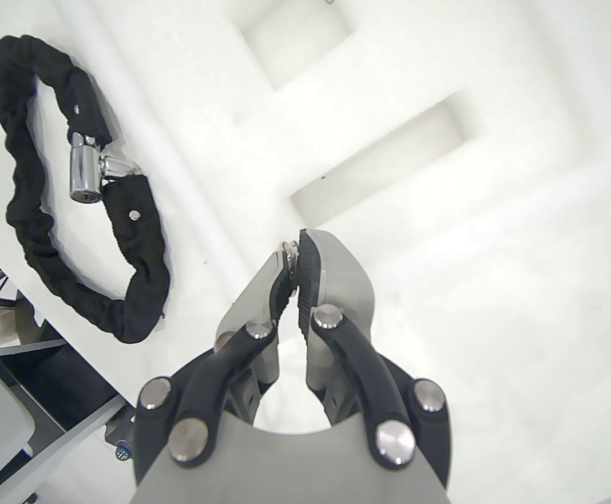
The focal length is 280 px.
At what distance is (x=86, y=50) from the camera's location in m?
0.188

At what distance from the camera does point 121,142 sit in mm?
202

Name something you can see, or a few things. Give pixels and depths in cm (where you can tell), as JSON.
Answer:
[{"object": "chain", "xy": [33, 189]}, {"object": "small metal key", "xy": [290, 253]}, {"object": "foam tray", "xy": [461, 199], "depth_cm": 14.4}]

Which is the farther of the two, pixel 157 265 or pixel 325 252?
pixel 157 265

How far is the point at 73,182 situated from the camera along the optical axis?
0.566 ft

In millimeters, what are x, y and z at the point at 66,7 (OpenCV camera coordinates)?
(-179, -184, 181)

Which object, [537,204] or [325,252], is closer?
[325,252]

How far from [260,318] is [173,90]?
0.182 metres

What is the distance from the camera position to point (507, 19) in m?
0.112

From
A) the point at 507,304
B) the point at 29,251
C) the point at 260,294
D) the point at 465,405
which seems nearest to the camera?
the point at 260,294

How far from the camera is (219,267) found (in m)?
0.215

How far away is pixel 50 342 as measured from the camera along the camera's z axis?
58.8 centimetres

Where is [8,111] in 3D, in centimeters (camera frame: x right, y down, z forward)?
(-23.5, -11.1, 19.3)

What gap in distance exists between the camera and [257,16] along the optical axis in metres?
0.136

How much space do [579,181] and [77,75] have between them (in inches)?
12.47

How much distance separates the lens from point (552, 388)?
182 mm

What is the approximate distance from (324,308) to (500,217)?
4.53 inches
